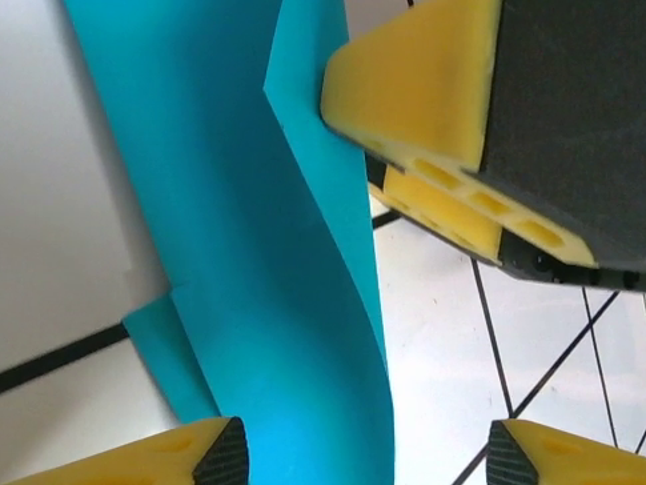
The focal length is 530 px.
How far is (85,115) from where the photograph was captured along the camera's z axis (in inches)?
4.44

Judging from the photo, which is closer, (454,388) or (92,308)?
(92,308)

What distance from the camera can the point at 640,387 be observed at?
32.9cm

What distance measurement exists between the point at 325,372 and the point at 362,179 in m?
0.049

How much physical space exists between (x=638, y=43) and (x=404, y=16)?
4.0 centimetres

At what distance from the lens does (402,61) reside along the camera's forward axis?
0.095 m

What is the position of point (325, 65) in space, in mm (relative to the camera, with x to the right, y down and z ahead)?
(1, -37, 112)

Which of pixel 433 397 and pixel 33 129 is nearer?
pixel 33 129

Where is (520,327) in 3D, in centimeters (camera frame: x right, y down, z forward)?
(8.8, 3.8, 22.8)

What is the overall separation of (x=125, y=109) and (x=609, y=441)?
0.302m

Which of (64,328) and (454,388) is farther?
(454,388)

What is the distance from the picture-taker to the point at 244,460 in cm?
9.4

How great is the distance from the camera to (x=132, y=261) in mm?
116

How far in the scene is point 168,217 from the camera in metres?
0.120

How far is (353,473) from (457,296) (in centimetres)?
8.5

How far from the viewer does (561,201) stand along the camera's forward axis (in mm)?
83

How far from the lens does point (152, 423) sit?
116 millimetres

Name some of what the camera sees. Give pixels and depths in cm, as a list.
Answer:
- paper sheet [244,263]: 12.6 cm
